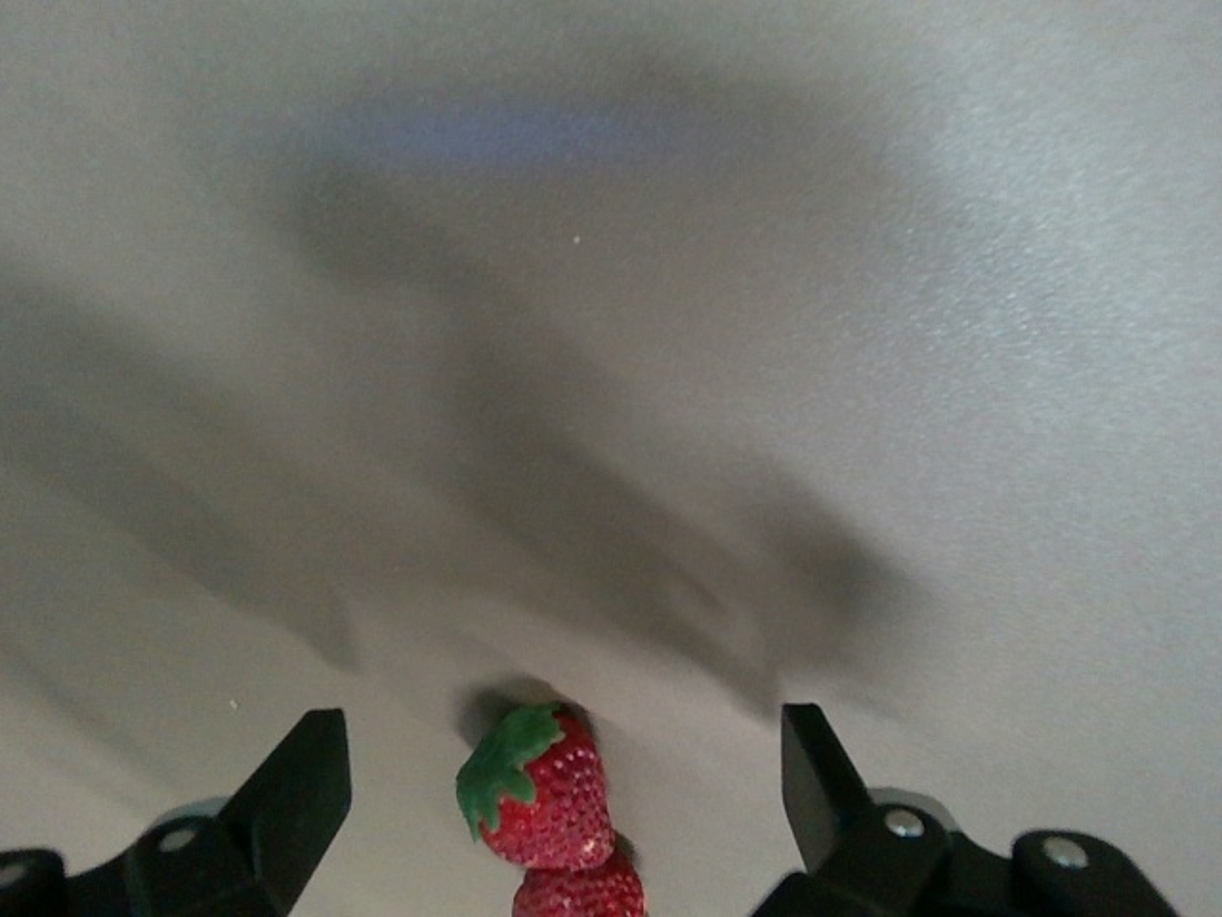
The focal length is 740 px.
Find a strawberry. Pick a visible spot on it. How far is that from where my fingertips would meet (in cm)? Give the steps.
Where the fingertips would meet: at (567, 730), depth: about 16.4 cm
Strawberry: at (531, 784), depth: about 15.9 cm
Forward = object depth - fingertip depth = 15.9 - 16.4 = -0.5 cm
Right of the fingertips: about -0.7 cm
Down from the fingertips: about 1.0 cm
Total distance = sqrt(forward^2 + right^2 + down^2) = sqrt((-0.5)^2 + (-0.7)^2 + 1.0^2) = 1.3 cm
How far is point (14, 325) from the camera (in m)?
0.159
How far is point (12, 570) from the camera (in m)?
0.185
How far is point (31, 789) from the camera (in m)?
0.215
